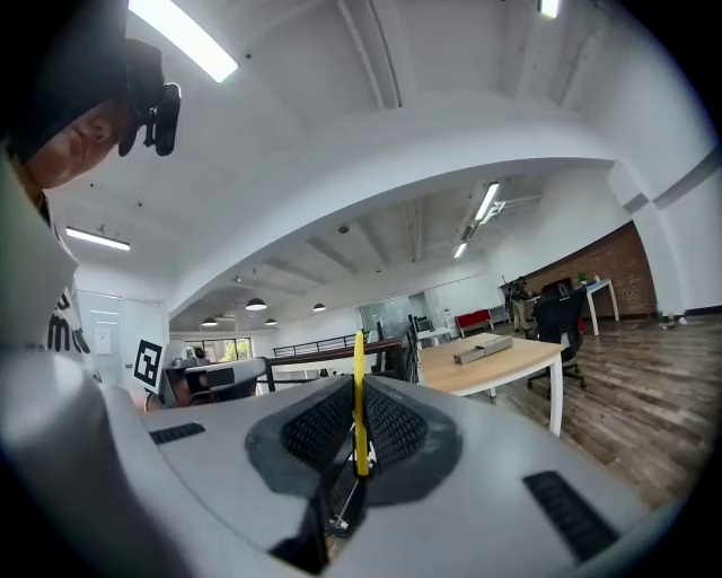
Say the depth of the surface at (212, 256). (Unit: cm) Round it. The surface at (212, 256) sits about 202 cm away.
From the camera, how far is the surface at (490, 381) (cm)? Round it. Around 64 cm.
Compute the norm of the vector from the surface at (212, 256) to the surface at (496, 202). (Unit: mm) It comes to 5034 mm.
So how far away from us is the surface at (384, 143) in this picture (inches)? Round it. Its depth is about 52 in.
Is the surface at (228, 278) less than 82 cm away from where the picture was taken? No
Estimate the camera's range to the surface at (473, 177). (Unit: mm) Around 1166 mm.
